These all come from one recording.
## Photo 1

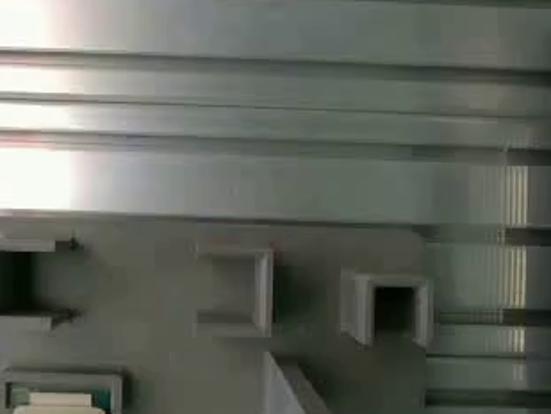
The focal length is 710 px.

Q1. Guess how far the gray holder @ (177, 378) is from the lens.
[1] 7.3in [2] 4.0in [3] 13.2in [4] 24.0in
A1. 3

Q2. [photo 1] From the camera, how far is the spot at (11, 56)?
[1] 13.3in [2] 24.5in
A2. 1

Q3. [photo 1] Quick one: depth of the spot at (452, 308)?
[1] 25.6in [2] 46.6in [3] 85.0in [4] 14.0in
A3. 4

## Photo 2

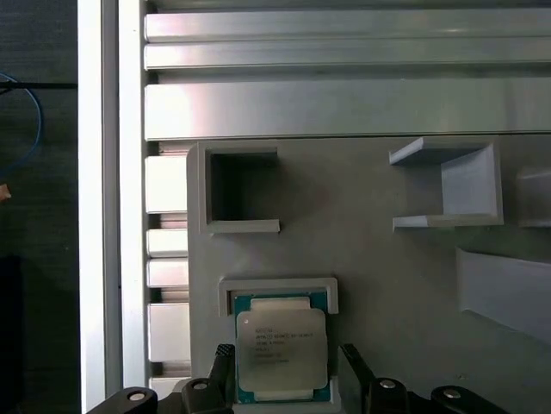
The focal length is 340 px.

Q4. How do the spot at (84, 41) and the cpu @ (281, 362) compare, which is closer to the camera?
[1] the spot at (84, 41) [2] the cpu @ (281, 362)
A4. 2

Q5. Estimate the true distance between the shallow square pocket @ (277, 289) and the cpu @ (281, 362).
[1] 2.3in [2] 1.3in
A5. 2

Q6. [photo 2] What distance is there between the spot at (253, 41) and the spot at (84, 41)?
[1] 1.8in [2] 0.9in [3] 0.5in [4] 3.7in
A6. 4

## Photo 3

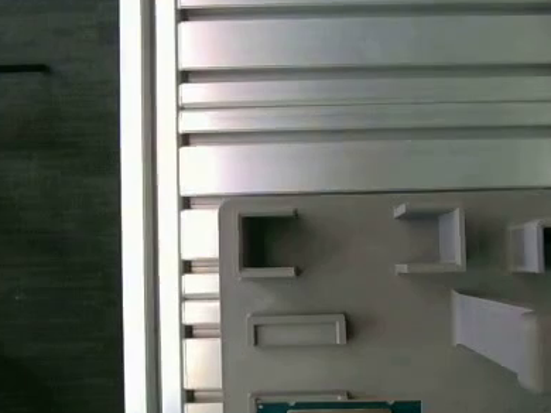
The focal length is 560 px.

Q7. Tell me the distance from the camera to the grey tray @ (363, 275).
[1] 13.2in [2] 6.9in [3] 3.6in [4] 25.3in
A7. 1

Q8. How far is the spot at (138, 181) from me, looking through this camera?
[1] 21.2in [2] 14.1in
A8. 2

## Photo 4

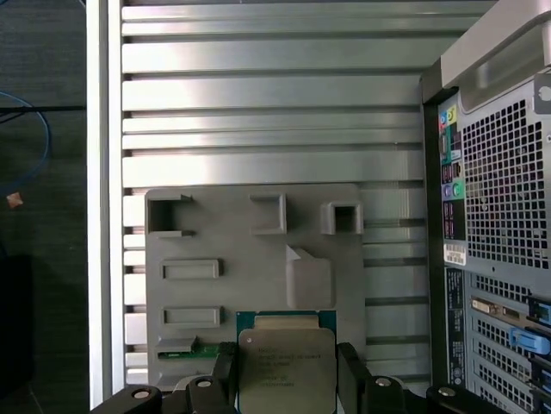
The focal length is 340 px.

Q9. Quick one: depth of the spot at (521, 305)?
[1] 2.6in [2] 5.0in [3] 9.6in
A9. 3

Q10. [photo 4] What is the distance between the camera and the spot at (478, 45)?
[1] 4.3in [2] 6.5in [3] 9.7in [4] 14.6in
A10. 3

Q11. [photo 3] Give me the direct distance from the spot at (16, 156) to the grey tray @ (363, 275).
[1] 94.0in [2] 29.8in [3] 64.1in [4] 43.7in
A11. 4

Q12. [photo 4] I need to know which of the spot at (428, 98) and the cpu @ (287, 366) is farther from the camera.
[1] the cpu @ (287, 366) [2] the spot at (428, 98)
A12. 2

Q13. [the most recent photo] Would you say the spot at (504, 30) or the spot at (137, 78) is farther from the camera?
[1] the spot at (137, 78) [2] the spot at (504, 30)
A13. 1

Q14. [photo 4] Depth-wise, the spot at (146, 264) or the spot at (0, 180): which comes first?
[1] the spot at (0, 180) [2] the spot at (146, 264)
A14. 2

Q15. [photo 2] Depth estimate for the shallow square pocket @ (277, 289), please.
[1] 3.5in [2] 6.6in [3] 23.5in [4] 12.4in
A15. 2

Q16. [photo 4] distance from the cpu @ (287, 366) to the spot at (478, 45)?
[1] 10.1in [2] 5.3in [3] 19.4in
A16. 1

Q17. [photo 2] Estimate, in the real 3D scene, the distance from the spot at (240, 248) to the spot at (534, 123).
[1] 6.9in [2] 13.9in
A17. 1

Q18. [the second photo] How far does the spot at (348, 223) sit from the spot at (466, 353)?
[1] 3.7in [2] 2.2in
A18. 1

